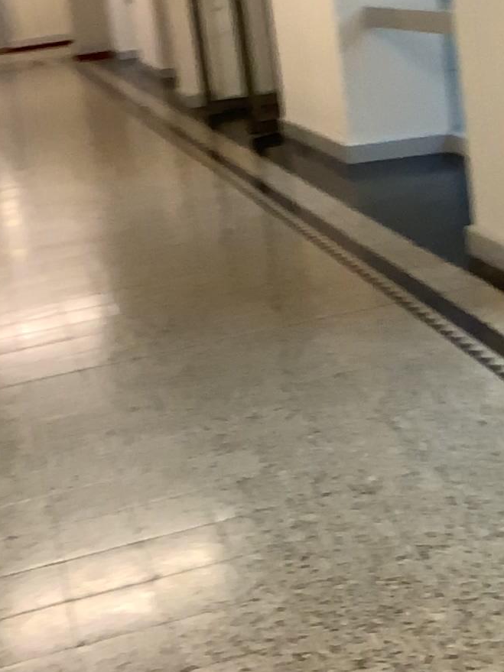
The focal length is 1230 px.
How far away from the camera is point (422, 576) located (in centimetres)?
283

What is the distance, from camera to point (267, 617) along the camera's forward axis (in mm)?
2770

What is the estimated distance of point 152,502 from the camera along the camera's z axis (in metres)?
3.39

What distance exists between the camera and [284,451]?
11.8 ft

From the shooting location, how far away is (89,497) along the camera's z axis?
3.48 meters

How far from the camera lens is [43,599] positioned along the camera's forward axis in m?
2.98

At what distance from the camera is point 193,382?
4221mm

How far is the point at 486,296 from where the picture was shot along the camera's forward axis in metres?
4.68

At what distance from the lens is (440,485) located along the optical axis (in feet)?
10.7
